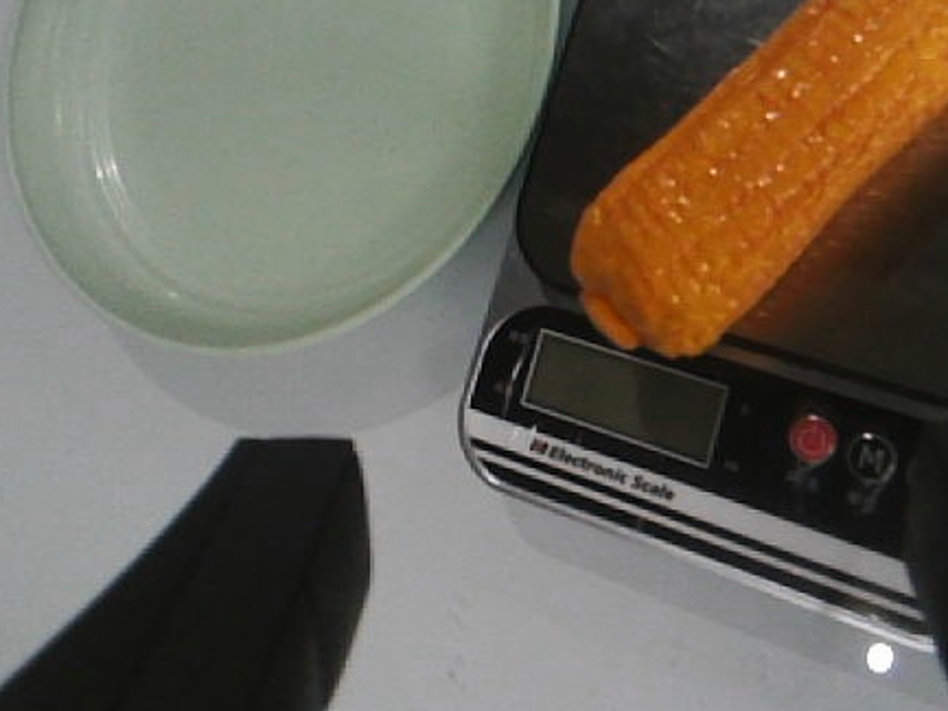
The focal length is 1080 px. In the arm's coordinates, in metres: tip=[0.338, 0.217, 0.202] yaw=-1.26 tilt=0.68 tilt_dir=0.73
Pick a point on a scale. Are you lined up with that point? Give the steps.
Scale: pixel (754, 458)
Where the gripper would land if lowered straight down: (847, 497)
Offset right in the image ≈ -0.022 m
Offset up in the image ≈ 0.009 m
Image right, in the arm's axes = (cos(yaw), sin(yaw)) = (cos(-1.26), sin(-1.26)) = (0.306, -0.952)
Image up, in the arm's axes = (-sin(yaw), cos(yaw)) = (0.952, 0.306)
Move = offset right × image right + offset up × image up = -0.022 × (0.306, -0.952) + 0.009 × (0.952, 0.306) = (0.002, 0.024) m
Goal = tip + move = (0.338, 0.217) + (0.002, 0.024) = (0.340, 0.241) m
Length of the move = √(0.002² + 0.024²) = 0.024 m
Lined up (within 0.02 m)? 0.024 ≥ 0.02, so no
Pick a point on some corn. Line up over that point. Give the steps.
Corn: pixel (695, 230)
Where the gripper would land if lowered straight down: (847, 497)
Offset right in the image ≈ -0.021 m
Offset up in the image ≈ 0.057 m
Image right, in the arm's axes = (cos(yaw), sin(yaw)) = (cos(-1.26), sin(-1.26)) = (0.306, -0.952)
Image up, in the arm's axes = (-sin(yaw), cos(yaw)) = (0.952, 0.306)
Move = offset right × image right + offset up × image up = -0.021 × (0.306, -0.952) + 0.057 × (0.952, 0.306) = (0.048, 0.037) m
Goal = tip + move = (0.338, 0.217) + (0.048, 0.037) = (0.386, 0.254) m
Length of the move = √(0.048² + 0.037²) = 0.061 m
Lined up to begin with (within 0.02 m)? 0.061 ≥ 0.02, so no
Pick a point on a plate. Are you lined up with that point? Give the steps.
Plate: pixel (285, 31)
Where the gripper would land if lowered straight down: (847, 497)
Offset right in the image ≈ -0.174 m
Offset up in the image ≈ 0.155 m
Image right, in the arm's axes = (cos(yaw), sin(yaw)) = (cos(-1.26), sin(-1.26)) = (0.306, -0.952)
Image up, in the arm's axes = (-sin(yaw), cos(yaw)) = (0.952, 0.306)
Move = offset right × image right + offset up × image up = -0.174 × (0.306, -0.952) + 0.155 × (0.952, 0.306) = (0.094, 0.213) m
Goal = tip + move = (0.338, 0.217) + (0.094, 0.213) = (0.432, 0.430) m
Length of the move = √(0.094² + 0.213²) = 0.233 m
Lined up (within 0.02 m)? 0.233 ≥ 0.02, so no
